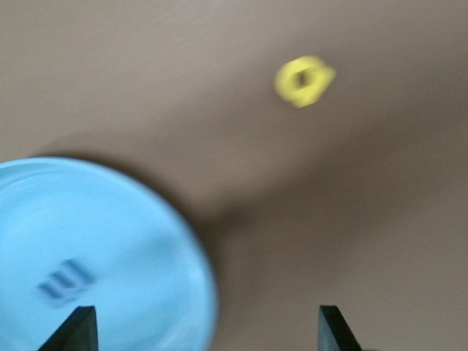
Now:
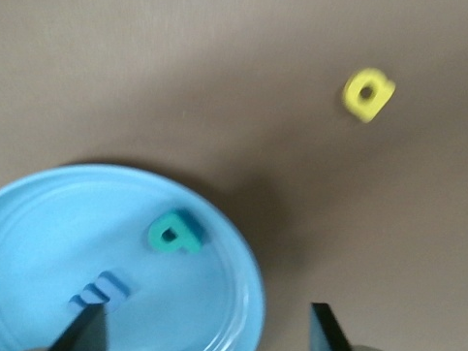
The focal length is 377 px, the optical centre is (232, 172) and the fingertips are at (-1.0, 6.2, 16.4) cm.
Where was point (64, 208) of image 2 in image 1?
[27, 200]
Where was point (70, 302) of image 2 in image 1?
[37, 287]
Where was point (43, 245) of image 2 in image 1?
[11, 235]
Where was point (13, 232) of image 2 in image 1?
out of view
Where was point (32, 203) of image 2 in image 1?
out of view
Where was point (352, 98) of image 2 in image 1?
[286, 86]
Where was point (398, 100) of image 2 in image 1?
[340, 85]
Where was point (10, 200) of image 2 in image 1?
out of view
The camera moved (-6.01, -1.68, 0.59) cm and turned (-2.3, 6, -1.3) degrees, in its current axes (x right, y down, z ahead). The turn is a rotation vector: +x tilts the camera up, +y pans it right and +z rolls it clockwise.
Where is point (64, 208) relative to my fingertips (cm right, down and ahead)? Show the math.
In image 1: (27, 200)
Lens distortion: small
Corrected for the turn = (27, 200) rotated by (2.3, -6, 1.3) degrees = (-27, 181)
Parallax in x = -27 - 64 = -91 px
Pixels from centre = -27 - 232 = -259 px
Depth = (focal length * move right - pixels from centre * move ahead) / parallax = (377 * (-6.01) - (-259) * 0.59) / (-91) = (-2265.77 - (-152.81)) / (-91) = -2112.96 / (-91) = 23.2 cm
Right of the camera = (x - centre x) * depth / focal length = (64 - 232) * 23.2 / 377 = -10.3 cm
Down from the camera = (y - centre y) * depth / focal length = (208 - 172) * 23.2 / 377 = 2.2 cm
Offset = (right, down, depth) - fingertips = (-10.3, 2.2, 23.2) - (-1.0, 6.2, 16.4) = (-9.3, -4.0, 6.8) cm
Is that point where the fingertips would close? no
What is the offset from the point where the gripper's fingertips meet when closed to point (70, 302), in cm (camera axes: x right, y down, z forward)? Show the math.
In image 1: (37, 287)
Lens distortion: small
Corrected for the turn = (37, 287) rotated by (2.3, -6, 1.3) degrees = (-16, 272)
Parallax in x = -16 - 70 = -86 px
Pixels from centre = -16 - 232 = -248 px
Depth = (focal length * move right - pixels from centre * move ahead) / parallax = (377 * (-6.01) - (-248) * 0.59) / (-86) = (-2265.77 - (-146.32)) / (-86) = -2119.45 / (-86) = 24.6 cm
Right of the camera = (x - centre x) * depth / focal length = (70 - 232) * 24.6 / 377 = -10.6 cm
Down from the camera = (y - centre y) * depth / focal length = (302 - 172) * 24.6 / 377 = 8.5 cm
Offset = (right, down, depth) - fingertips = (-10.6, 8.5, 24.6) - (-1.0, 6.2, 16.4) = (-9.6, 2.3, 8.2) cm
Is that point where the fingertips would close? no
